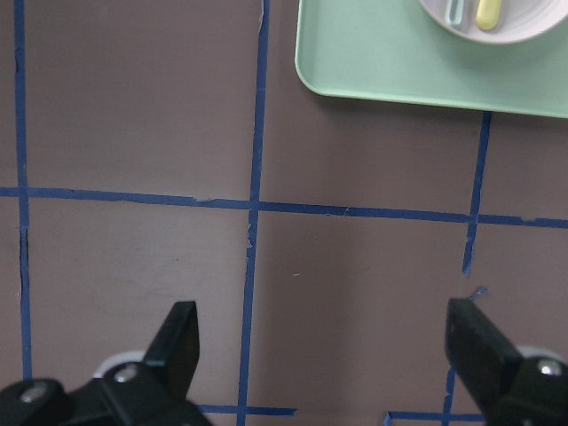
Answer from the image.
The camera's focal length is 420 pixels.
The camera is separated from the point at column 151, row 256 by 43.7 centimetres.
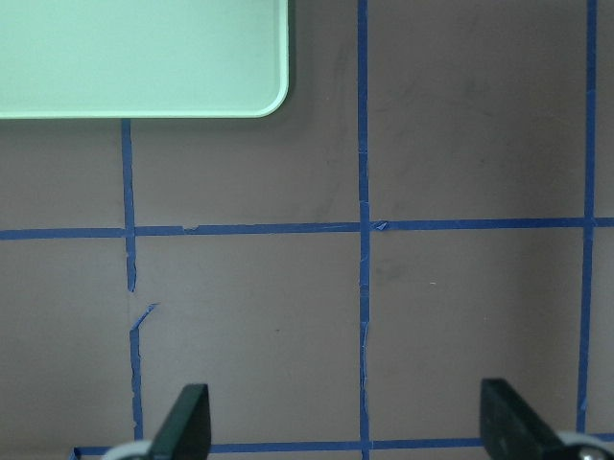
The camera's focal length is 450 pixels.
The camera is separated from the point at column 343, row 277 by 46.5 centimetres.
